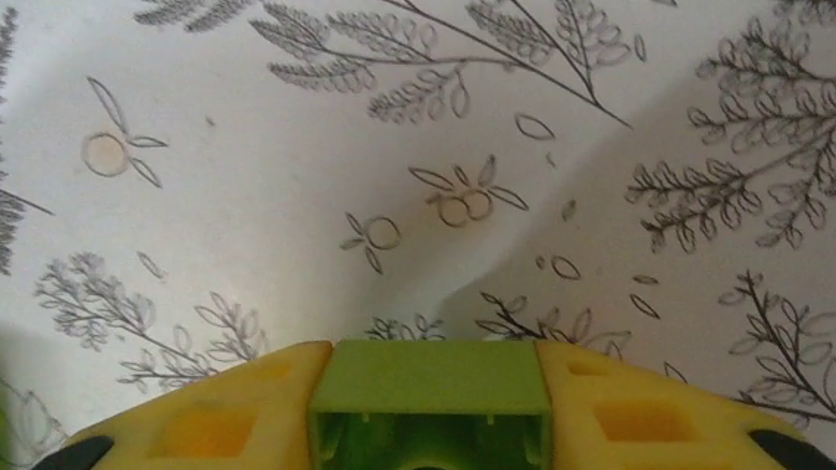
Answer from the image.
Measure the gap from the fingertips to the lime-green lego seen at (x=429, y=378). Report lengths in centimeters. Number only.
1.3
